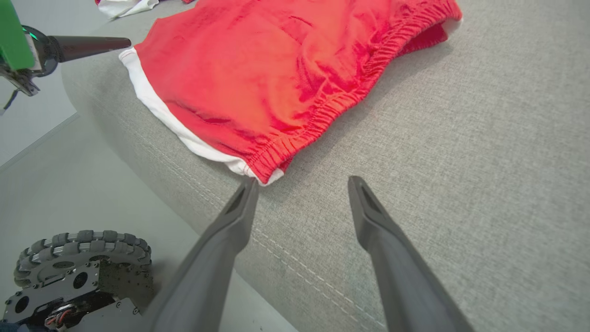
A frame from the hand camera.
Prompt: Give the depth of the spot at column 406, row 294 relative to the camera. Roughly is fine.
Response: In this image, the depth of the spot at column 406, row 294 is roughly 0.06 metres.

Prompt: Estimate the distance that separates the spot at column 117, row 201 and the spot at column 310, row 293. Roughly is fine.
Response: Taking depth into account, the spot at column 117, row 201 and the spot at column 310, row 293 are 0.67 metres apart.

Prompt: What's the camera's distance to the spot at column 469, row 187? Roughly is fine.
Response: The spot at column 469, row 187 has a depth from the camera of 0.13 metres.

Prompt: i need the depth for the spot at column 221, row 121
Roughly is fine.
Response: Seen from the camera, the spot at column 221, row 121 lies at a depth of 0.17 metres.

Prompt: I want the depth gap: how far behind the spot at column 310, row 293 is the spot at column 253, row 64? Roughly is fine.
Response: The depth of the spot at column 253, row 64 exceeds that of the spot at column 310, row 293 by 0.07 metres.

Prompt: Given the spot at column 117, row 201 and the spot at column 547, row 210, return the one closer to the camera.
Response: Of the spot at column 117, row 201 and the spot at column 547, row 210, the camera is closer to the spot at column 547, row 210.

